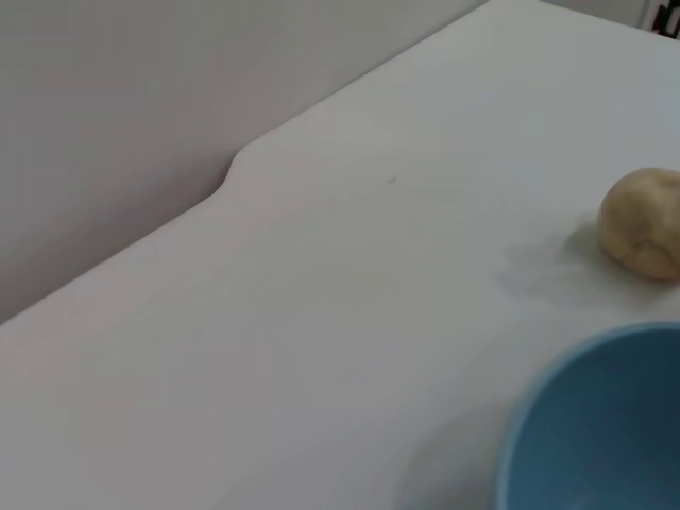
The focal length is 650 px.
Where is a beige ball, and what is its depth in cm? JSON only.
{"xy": [643, 223], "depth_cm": 33.8}
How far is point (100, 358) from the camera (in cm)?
31.3
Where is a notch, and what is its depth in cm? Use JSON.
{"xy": [228, 175], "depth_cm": 42.3}
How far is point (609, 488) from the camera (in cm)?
25.7
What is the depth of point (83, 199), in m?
0.353
